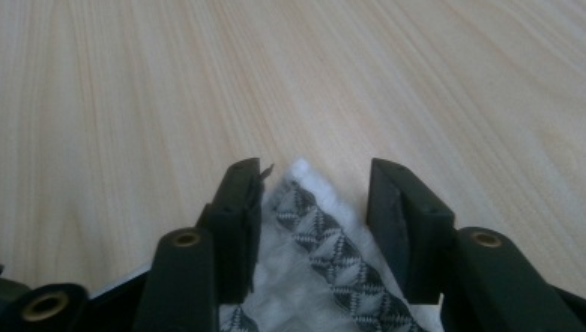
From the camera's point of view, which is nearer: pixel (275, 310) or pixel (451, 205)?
pixel (275, 310)
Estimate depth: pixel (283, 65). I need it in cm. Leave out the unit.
14.4
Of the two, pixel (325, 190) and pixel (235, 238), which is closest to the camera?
pixel (235, 238)
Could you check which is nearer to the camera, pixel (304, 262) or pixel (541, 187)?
pixel (304, 262)
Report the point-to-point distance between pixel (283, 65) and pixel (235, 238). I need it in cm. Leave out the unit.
9.5
